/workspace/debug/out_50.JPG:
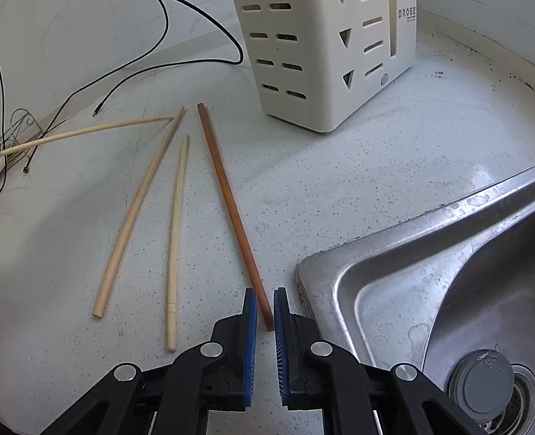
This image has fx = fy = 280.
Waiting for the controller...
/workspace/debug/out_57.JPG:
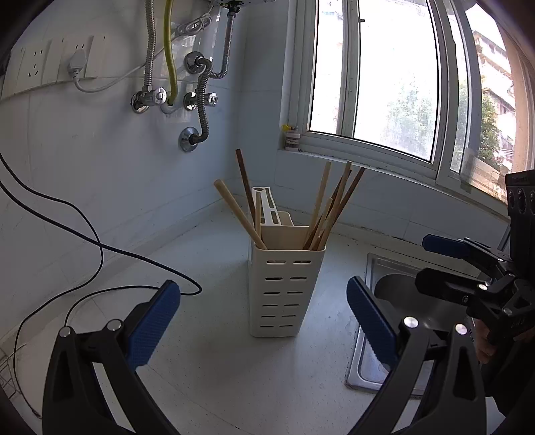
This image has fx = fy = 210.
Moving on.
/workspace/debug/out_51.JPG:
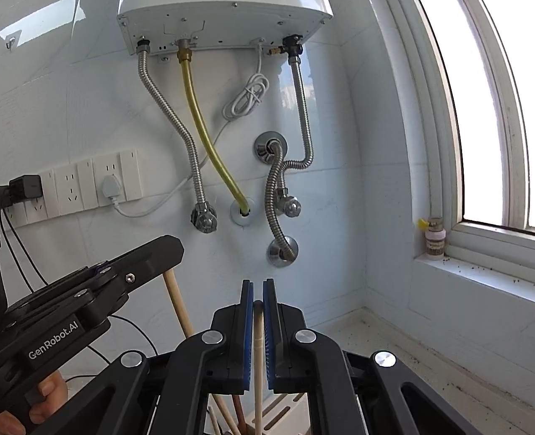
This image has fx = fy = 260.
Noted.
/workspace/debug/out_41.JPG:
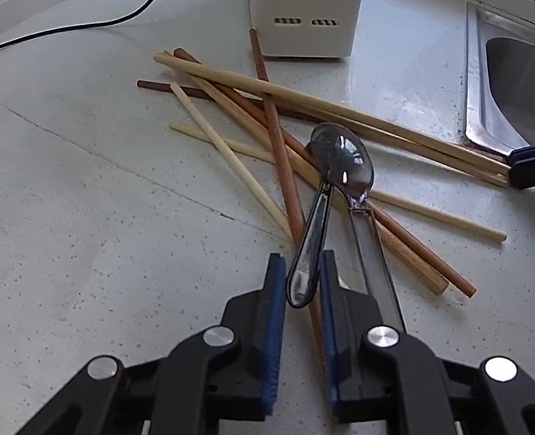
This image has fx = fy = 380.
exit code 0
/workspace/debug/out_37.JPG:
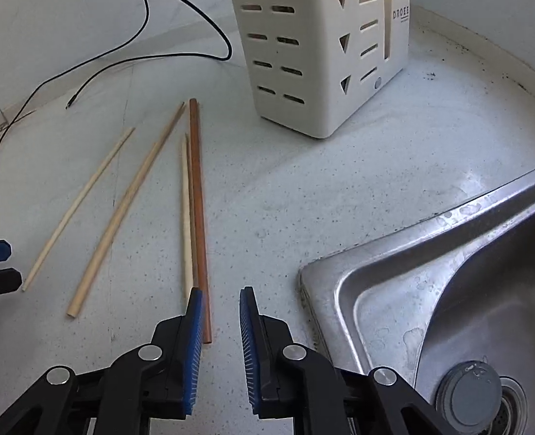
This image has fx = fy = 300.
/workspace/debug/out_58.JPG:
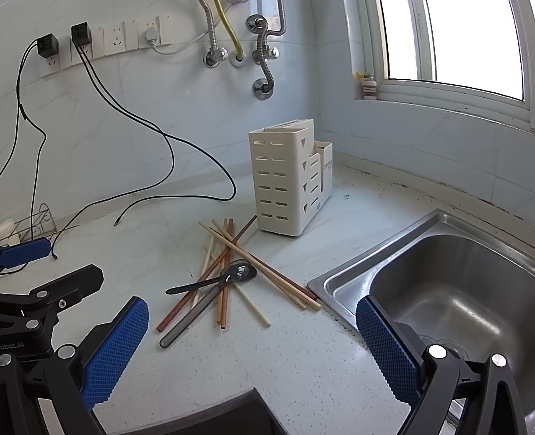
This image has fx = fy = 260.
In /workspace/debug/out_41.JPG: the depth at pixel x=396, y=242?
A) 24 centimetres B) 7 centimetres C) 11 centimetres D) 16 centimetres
D

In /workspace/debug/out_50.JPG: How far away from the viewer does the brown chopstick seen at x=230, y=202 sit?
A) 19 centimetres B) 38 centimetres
A

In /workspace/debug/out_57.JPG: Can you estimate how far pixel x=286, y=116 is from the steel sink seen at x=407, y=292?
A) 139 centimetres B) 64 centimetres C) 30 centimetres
B

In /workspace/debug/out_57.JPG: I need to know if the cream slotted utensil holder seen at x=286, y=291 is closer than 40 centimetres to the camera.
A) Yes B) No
A

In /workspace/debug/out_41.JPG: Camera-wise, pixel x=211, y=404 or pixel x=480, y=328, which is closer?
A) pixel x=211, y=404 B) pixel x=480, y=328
A

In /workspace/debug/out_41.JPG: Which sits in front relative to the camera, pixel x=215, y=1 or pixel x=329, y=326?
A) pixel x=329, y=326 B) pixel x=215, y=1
A

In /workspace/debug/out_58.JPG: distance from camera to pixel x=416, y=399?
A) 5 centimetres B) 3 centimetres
A

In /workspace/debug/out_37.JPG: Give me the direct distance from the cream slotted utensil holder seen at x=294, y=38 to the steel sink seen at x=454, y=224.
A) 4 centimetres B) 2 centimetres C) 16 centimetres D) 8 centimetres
C

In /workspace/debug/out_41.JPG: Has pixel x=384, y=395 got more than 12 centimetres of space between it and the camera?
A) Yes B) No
B

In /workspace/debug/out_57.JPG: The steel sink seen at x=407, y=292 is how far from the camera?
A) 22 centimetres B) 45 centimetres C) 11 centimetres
B

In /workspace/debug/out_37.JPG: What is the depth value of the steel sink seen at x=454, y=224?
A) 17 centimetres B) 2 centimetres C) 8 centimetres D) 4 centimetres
A

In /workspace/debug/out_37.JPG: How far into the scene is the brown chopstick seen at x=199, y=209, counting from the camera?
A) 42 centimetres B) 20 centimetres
B

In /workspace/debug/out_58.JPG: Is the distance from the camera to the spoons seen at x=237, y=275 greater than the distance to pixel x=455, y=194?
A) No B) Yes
A

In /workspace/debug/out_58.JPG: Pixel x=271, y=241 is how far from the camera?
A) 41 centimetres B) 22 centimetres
A

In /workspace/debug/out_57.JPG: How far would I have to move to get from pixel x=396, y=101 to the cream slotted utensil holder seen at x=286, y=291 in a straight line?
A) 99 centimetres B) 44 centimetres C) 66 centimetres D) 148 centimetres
C

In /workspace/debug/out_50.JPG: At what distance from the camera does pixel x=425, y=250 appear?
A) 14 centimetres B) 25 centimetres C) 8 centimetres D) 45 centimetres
A

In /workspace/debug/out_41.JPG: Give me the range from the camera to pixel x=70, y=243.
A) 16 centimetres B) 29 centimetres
A

